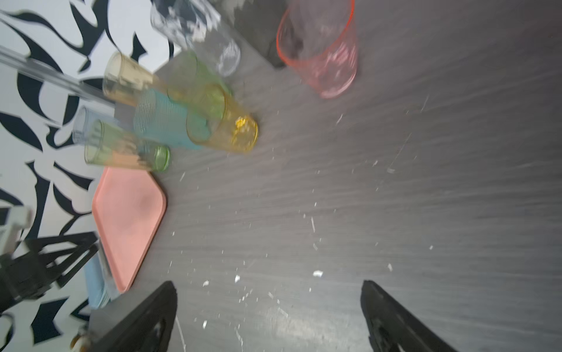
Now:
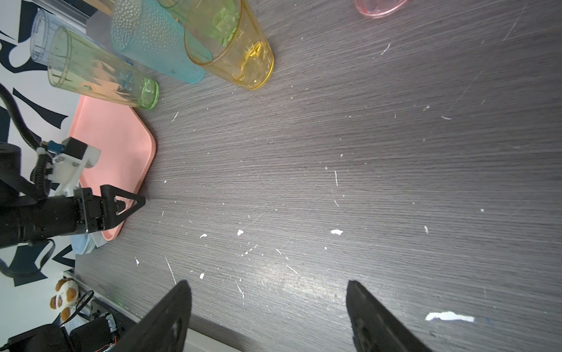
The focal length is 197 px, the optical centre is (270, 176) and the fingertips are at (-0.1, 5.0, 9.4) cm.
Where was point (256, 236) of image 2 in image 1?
[251, 281]
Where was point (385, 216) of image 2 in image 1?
[356, 256]
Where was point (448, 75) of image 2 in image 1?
[387, 137]
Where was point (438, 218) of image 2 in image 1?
[398, 257]
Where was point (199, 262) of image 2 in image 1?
[202, 310]
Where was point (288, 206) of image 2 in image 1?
[276, 251]
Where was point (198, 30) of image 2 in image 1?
[196, 117]
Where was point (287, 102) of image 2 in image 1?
[269, 161]
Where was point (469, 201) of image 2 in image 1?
[420, 240]
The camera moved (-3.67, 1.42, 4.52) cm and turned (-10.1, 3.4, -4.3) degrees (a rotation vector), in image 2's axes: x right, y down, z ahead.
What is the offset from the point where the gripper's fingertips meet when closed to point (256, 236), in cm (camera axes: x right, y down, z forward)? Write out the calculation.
In image 1: (251, 281)
Lens distortion: small
Without the rotation = (251, 281) rotated by (10.1, -3.4, 4.3) degrees = (235, 239)
Shift in x = 235 - 256 = -21 px
Pixels from centre = 235 - 270 = -35 px
Depth = (focal length * move right - pixels from centre * move ahead) / shift = (197 * (-3.67) - (-35) * 4.52) / (-21) = (-722.99 - (-158.2)) / (-21) = -564.79 / (-21) = 26.9 cm
Right of the camera ≈ -2.0 cm
Down from the camera ≈ 7.5 cm
From the fingertips = (right, down, depth) - fingertips = (-2.0, 7.5, 26.9) - (-0.1, 5.0, 9.4) = (-1.9, 2.5, 17.5) cm
Between the fingers? no
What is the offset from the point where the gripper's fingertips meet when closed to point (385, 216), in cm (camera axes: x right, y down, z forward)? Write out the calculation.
In image 1: (356, 256)
Lens distortion: small
Without the rotation = (356, 256) rotated by (10.1, -3.4, 4.3) degrees = (334, 222)
Shift in x = 334 - 385 = -51 px
Pixels from centre = 334 - 270 = 64 px
Depth = (focal length * move right - pixels from centre * move ahead) / shift = (197 * (-3.67) - 64 * 4.52) / (-51) = (-722.99 - 289.28) / (-51) = -1012.27 / (-51) = 19.8 cm
Right of the camera ≈ 11.6 cm
Down from the camera ≈ 3.7 cm
From the fingertips = (right, down, depth) - fingertips = (11.6, 3.7, 19.8) - (-0.1, 5.0, 9.4) = (11.7, -1.3, 10.4) cm
Between the fingers? no
